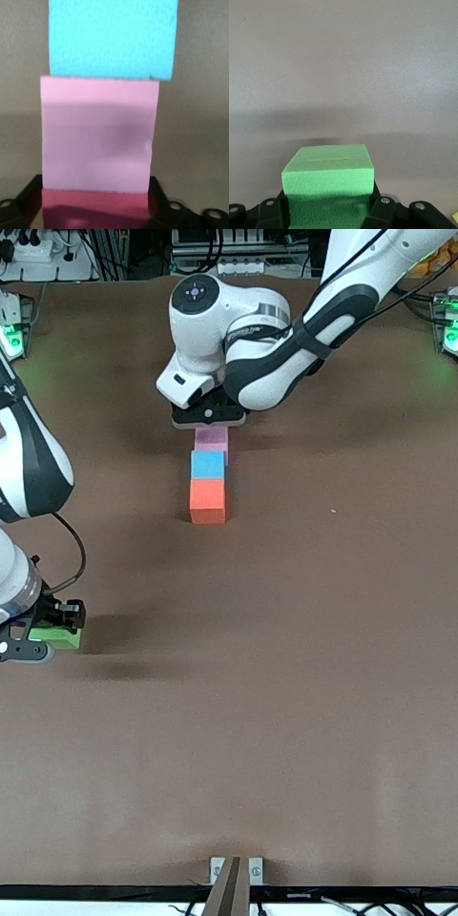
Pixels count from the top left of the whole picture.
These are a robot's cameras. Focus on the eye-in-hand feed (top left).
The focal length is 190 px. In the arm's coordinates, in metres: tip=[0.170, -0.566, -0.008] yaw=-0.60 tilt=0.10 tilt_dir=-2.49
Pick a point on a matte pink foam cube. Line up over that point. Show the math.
Matte pink foam cube: at (97, 138)
Going straight down, the gripper lands at: (96, 185)
Offset right in the image ≈ 0.008 m
Offset up in the image ≈ 0.061 m
Image right, in the arm's axes = (cos(yaw), sin(yaw)) = (cos(-0.60), sin(-0.60)) = (0.825, -0.565)
Image up, in the arm's axes = (-sin(yaw), cos(yaw)) = (0.565, 0.825)
Move = offset right · image right + offset up · image up = 0.008 · (0.825, -0.565) + 0.061 · (0.565, 0.825) = (0.041, 0.046) m
New position = tip + move = (0.170, -0.566) + (0.041, 0.046) = (0.211, -0.520) m
Distance to move = √(0.041² + 0.046²) = 0.062 m
Lined up to begin with (within 0.02 m)? 0.062 ≥ 0.02, so no
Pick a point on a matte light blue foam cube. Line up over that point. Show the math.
Matte light blue foam cube: at (114, 38)
Going straight down, the gripper lands at: (96, 185)
Offset right in the image ≈ 0.018 m
Offset up in the image ≈ 0.112 m
Image right, in the arm's axes = (cos(yaw), sin(yaw)) = (cos(-0.60), sin(-0.60)) = (0.825, -0.565)
Image up, in the arm's axes = (-sin(yaw), cos(yaw)) = (0.565, 0.825)
Move = offset right · image right + offset up · image up = 0.018 · (0.825, -0.565) + 0.112 · (0.565, 0.825) = (0.078, 0.082) m
New position = tip + move = (0.170, -0.566) + (0.078, 0.082) = (0.248, -0.484) m
Distance to move = √(0.078² + 0.082²) = 0.113 m
Lined up to begin with (within 0.02 m)? 0.113 ≥ 0.02, so no
